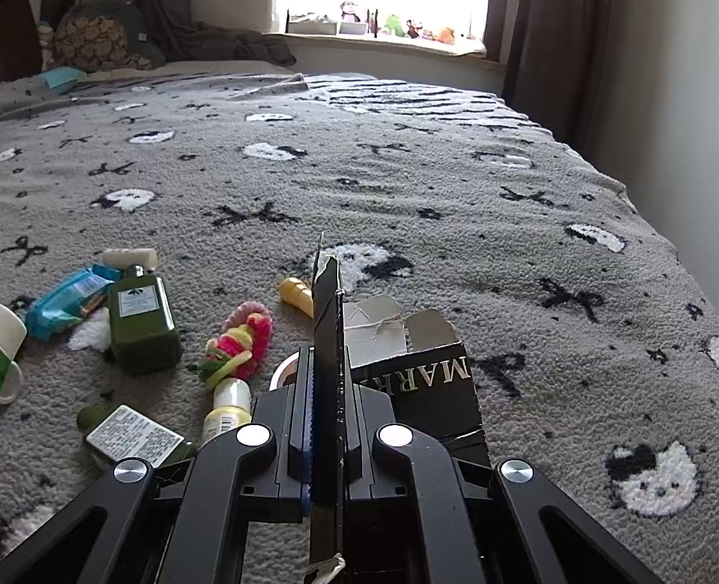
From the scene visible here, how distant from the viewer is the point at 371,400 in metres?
0.10

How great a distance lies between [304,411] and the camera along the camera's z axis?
0.09 m

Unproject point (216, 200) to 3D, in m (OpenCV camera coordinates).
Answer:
(-0.170, -0.108, 0.438)

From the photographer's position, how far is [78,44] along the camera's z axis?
3.638 feet

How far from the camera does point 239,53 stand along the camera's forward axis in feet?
4.42

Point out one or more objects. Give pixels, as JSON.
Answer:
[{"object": "dark green glass-like bottle", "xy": [143, 317]}, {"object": "black carton", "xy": [437, 387]}]

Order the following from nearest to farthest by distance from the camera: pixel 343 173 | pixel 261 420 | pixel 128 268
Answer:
pixel 261 420
pixel 128 268
pixel 343 173

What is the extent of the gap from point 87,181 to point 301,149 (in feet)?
1.11

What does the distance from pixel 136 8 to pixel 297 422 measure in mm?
1891

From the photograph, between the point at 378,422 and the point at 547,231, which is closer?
the point at 378,422

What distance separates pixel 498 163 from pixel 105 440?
0.65 metres

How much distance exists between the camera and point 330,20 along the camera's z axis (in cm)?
150.2

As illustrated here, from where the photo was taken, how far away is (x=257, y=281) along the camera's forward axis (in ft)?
1.11

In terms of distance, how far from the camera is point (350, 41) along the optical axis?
140.6 cm

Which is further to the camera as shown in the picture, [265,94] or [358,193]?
[265,94]

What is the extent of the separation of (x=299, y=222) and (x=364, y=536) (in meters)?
0.37

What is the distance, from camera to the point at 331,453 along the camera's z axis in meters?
0.09

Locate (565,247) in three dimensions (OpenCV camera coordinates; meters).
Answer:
(0.249, -0.049, 0.426)
